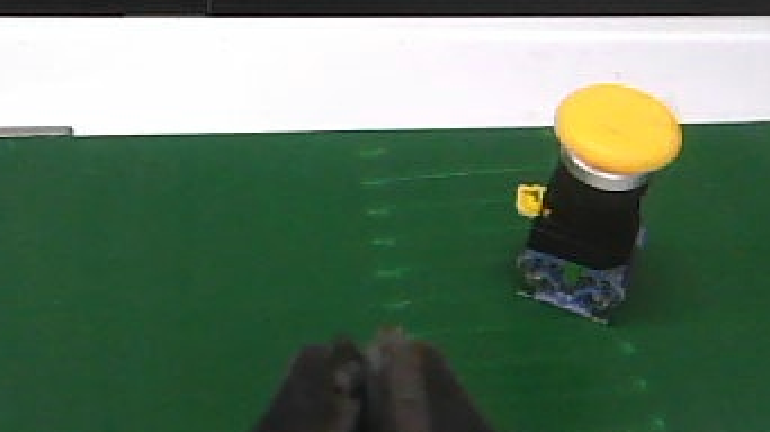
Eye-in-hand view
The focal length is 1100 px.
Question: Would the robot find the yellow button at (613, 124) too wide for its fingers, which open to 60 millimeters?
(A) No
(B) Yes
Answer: A

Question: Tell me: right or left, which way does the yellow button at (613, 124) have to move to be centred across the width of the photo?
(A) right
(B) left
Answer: B

